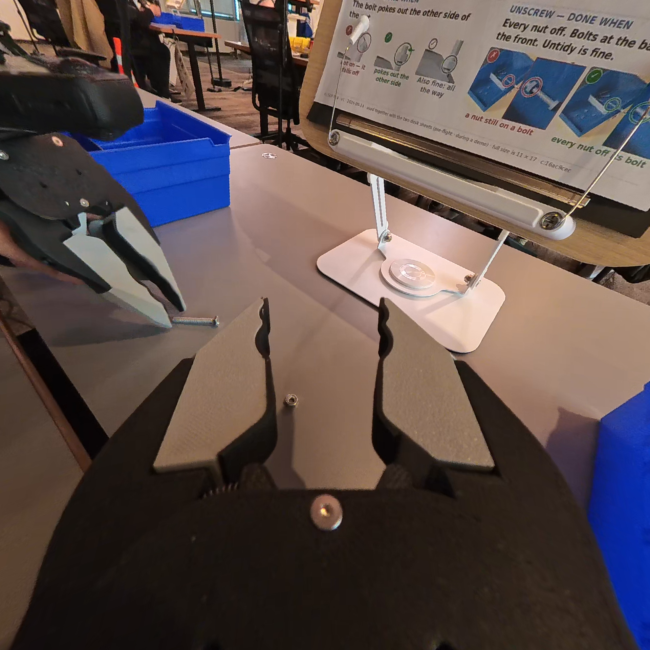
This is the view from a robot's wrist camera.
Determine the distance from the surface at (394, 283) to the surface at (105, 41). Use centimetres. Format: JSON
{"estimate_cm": 422.5}
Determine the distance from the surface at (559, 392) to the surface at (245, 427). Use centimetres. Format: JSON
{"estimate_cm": 33.1}
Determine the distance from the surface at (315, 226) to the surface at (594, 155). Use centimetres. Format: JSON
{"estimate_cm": 33.2}
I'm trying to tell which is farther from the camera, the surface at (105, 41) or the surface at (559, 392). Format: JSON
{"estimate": "surface at (105, 41)"}
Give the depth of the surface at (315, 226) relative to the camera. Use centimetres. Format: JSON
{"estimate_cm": 44.3}
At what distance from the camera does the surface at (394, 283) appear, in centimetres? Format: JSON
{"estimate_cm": 35.2}
